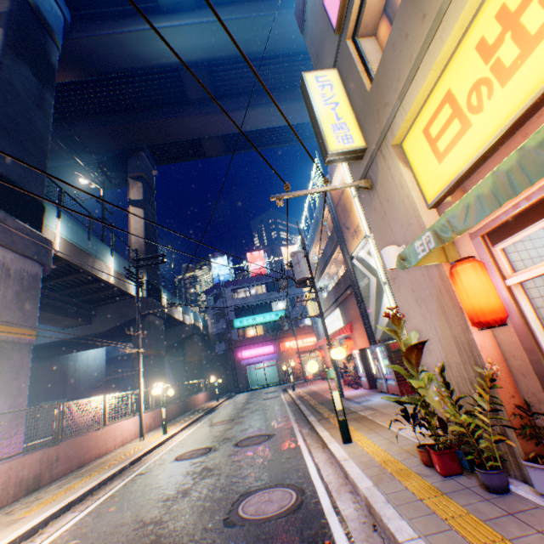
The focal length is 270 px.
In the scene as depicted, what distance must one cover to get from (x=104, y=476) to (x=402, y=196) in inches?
421

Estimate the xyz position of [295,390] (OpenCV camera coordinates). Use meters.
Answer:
(1.83, 9.30, 21.33)

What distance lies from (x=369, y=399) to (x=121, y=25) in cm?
2665

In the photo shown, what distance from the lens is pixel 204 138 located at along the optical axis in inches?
1123

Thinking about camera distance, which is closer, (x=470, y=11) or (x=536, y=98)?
(x=536, y=98)

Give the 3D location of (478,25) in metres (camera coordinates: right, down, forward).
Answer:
(2.37, -2.83, 3.13)

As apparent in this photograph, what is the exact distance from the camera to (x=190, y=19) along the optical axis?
1830 cm

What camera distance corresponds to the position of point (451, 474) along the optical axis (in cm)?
403

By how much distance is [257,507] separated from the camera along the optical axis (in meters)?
4.71

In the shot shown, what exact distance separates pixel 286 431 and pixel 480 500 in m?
7.34

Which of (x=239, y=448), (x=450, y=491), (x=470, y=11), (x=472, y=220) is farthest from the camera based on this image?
(x=239, y=448)

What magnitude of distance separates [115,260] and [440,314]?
20281 mm

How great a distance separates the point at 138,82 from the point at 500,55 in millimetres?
27126

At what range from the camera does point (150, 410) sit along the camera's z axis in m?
15.8

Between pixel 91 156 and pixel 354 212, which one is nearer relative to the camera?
pixel 354 212

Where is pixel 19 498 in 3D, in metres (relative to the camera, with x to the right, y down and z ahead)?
(-6.68, 5.99, 7.19)

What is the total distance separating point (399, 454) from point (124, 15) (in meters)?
27.5

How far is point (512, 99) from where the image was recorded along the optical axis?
2.90m

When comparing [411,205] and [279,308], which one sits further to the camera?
[279,308]

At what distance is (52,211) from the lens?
1378cm

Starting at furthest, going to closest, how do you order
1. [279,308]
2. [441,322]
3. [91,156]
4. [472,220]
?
1. [279,308]
2. [91,156]
3. [441,322]
4. [472,220]

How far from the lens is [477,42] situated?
10.4 ft

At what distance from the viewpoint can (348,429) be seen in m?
6.52
